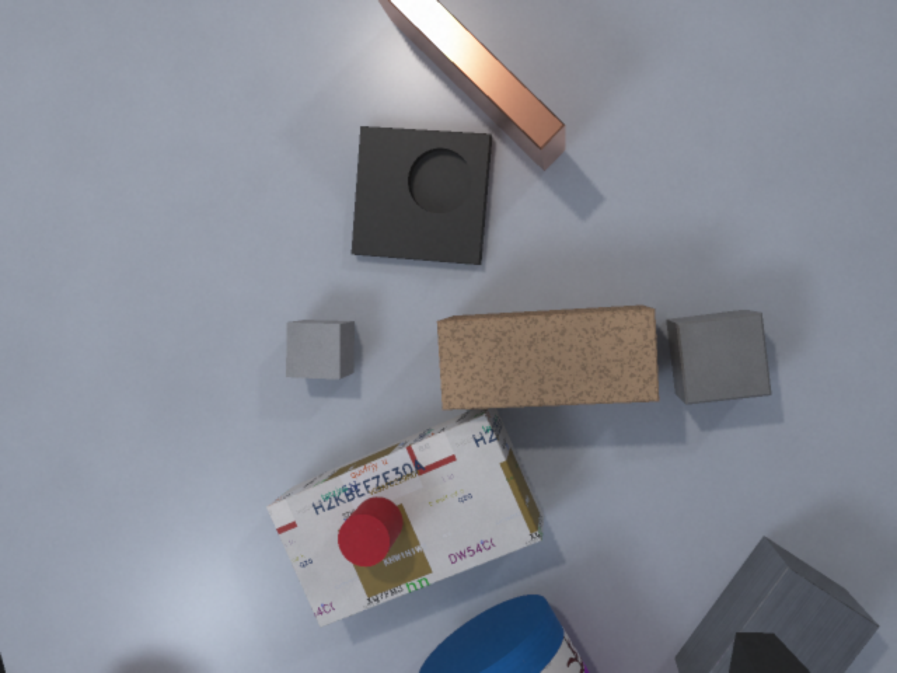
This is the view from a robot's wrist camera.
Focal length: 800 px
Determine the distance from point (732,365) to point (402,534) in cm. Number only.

16.6

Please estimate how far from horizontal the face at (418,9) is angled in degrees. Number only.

0

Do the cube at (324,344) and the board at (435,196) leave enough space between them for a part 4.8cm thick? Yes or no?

No

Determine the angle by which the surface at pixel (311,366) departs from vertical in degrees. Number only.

90

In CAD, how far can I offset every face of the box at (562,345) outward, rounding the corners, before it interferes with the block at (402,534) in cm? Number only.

0.5

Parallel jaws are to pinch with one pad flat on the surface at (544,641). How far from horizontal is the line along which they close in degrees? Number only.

31

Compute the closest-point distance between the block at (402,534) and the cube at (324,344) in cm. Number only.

4.1

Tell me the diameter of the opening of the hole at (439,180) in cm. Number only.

3.1

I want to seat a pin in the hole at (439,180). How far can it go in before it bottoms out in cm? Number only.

0.7

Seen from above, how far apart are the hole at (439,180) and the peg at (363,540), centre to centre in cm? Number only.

16.1

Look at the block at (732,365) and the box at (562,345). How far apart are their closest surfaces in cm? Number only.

1.1

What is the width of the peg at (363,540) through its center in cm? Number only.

2.3

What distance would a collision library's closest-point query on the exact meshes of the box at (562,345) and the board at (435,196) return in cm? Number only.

2.4

